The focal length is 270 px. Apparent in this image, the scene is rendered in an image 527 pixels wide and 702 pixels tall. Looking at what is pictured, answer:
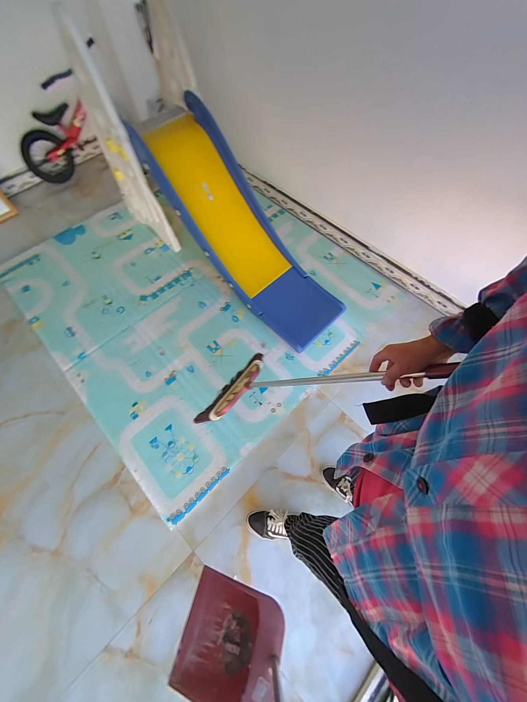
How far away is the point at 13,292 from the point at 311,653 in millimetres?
2096

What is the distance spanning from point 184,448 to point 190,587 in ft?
1.507

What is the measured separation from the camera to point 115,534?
3.317 feet

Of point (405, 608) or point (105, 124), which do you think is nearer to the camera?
point (405, 608)

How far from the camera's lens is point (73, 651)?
0.871 metres

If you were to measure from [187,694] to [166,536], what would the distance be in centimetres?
40.4

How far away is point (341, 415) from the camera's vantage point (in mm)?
1192

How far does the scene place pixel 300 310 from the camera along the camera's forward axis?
140.7cm

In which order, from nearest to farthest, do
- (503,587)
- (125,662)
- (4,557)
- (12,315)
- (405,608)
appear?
(503,587) < (405,608) < (125,662) < (4,557) < (12,315)

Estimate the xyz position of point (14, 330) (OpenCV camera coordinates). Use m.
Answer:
(-1.279, -0.106, 1.394)

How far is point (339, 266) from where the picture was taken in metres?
1.591

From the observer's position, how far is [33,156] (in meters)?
1.802

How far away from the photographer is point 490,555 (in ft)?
0.510

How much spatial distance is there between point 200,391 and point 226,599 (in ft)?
2.361

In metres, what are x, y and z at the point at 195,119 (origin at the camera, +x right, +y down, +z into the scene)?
(-0.321, -1.099, 1.291)

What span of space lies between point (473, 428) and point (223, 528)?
3.553 feet

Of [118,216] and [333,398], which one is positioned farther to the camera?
[118,216]

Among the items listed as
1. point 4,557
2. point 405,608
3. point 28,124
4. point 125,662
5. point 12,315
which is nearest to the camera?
point 405,608

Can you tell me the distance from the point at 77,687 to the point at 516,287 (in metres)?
1.517

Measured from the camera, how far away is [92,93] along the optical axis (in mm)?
1055

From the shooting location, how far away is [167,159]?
53.97 inches

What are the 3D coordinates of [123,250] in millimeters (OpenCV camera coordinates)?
(-841, -606, 1637)
